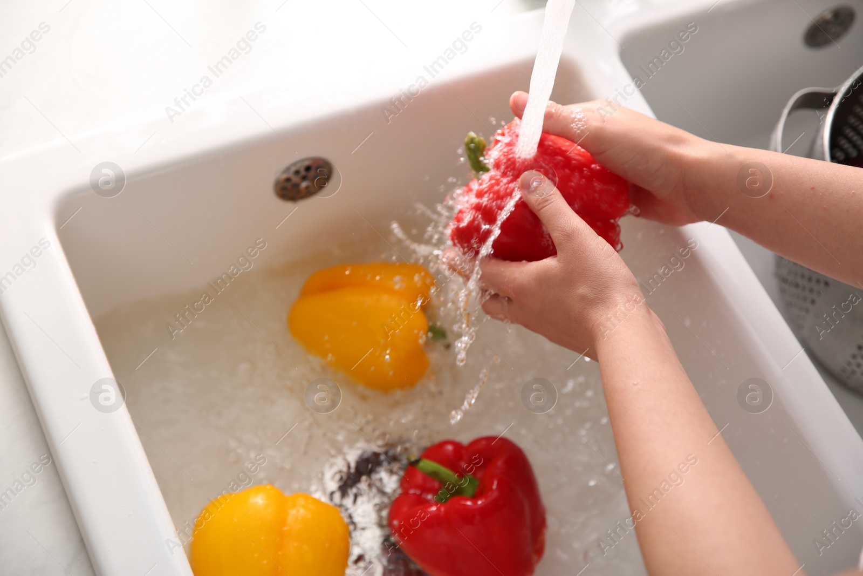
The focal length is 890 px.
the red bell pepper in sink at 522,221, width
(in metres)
0.077 m.

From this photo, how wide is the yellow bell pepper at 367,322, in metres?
0.076 m.

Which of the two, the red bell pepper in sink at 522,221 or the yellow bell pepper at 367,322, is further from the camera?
The yellow bell pepper.

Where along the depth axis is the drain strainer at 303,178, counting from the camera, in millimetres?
552 mm.

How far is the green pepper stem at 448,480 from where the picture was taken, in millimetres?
539 mm.

